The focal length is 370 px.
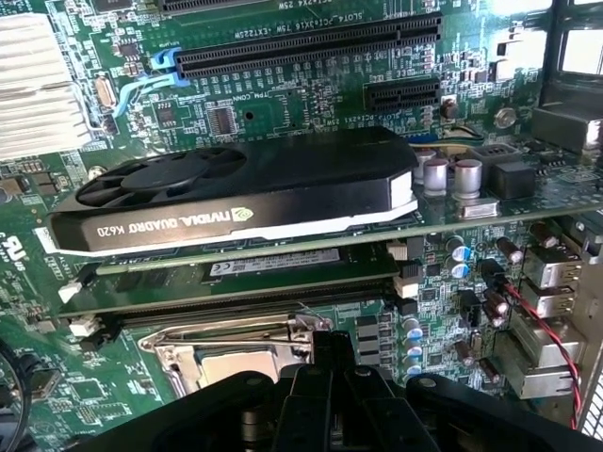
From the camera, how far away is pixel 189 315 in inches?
7.16

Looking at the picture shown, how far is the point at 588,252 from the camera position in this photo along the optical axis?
147mm

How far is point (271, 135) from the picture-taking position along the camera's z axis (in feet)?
0.478

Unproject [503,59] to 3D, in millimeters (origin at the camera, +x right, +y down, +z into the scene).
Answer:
(74, -63, 135)

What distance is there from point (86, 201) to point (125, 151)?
60 millimetres

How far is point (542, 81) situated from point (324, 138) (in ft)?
0.297

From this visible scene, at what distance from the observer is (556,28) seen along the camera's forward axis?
0.427 ft

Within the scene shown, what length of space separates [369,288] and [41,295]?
160 mm

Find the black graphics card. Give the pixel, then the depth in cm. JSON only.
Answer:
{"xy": [236, 193], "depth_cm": 8.3}

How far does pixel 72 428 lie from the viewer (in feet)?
0.748

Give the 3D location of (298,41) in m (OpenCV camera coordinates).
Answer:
(-0.001, -0.062, 0.122)

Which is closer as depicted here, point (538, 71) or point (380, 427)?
point (380, 427)

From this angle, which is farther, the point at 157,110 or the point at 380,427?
the point at 157,110

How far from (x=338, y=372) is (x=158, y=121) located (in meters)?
0.113

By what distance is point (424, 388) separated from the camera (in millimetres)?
96

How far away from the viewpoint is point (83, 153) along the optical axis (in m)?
0.148

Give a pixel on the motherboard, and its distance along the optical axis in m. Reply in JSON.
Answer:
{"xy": [283, 104], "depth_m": 0.141}

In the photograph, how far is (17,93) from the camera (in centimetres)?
12.9
